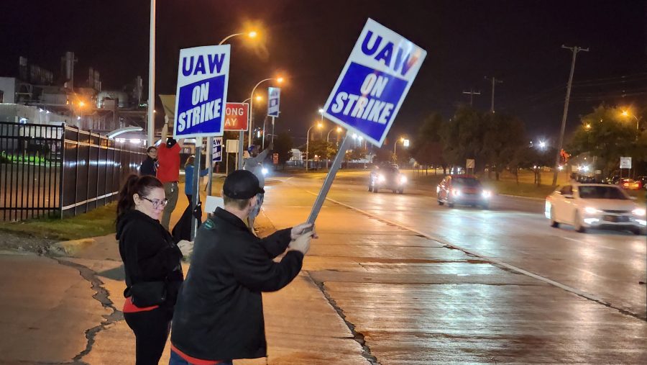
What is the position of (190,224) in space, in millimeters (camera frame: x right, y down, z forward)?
(-1100, 346, 5496)

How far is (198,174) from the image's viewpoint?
7227mm

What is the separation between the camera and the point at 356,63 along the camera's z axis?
388 centimetres

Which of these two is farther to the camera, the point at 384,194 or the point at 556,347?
the point at 384,194

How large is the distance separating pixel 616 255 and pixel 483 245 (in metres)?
2.81

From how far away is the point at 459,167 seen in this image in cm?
7331

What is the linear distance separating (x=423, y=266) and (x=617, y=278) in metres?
3.27

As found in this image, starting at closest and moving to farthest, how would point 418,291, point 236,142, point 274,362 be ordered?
1. point 274,362
2. point 418,291
3. point 236,142

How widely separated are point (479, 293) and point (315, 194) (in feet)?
94.1

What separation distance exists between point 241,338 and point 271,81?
44.9 m

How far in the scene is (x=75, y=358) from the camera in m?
5.98

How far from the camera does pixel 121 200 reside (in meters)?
4.45

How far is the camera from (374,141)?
13.1ft

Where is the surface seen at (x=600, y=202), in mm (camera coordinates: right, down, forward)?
(7801, 567, 18656)

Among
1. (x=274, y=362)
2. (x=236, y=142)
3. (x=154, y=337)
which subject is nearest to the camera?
(x=154, y=337)

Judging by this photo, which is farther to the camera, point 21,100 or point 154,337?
point 21,100

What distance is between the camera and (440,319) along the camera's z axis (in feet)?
26.3

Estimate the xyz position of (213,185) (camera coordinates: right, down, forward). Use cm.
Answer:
(-684, 18, 4134)

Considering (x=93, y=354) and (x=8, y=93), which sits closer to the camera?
(x=93, y=354)

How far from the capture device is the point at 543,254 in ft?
46.1

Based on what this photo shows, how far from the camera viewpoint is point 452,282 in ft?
34.4

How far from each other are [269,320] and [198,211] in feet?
7.01

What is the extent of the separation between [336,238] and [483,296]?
6794mm
